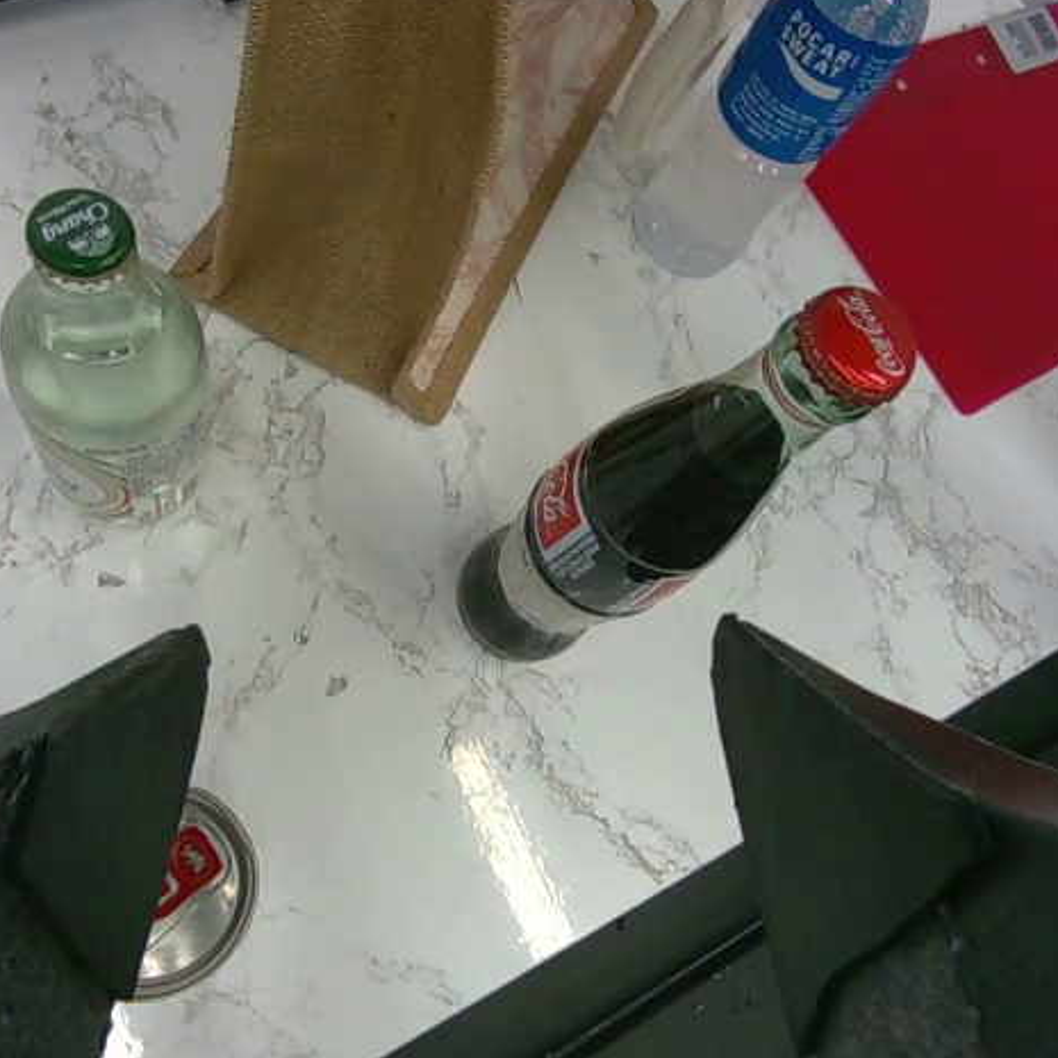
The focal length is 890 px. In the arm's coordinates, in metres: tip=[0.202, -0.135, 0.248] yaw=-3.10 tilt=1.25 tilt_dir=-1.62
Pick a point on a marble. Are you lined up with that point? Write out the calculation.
Marble: pixel (456, 811)
Where the gripper would land if it went straight down: (319, 779)
Gap right in the picture ~ 0.059 m
Gap up in the picture ~ -0.012 m
Picture right, in the arm's axes = (cos(yaw), sin(yaw)) = (cos(-3.10), sin(-3.10)) = (-0.999, -0.042)
Picture up, in the arm's axes = (-sin(yaw), cos(yaw)) = (0.042, -0.999)
Move = gap right * picture right + gap up * picture up = 0.059 * (-0.999, -0.042) + (-0.012) * (0.042, -0.999) = (-0.059, 0.010) m
Target = tip + move = (0.202, -0.135) + (-0.059, 0.010) = (0.143, -0.125) m
Length of the move = sqrt((-0.059)**2 + 0.010**2) = 0.060 m
Lined up (within 0.02 m)? 0.060 >= 0.02, so no
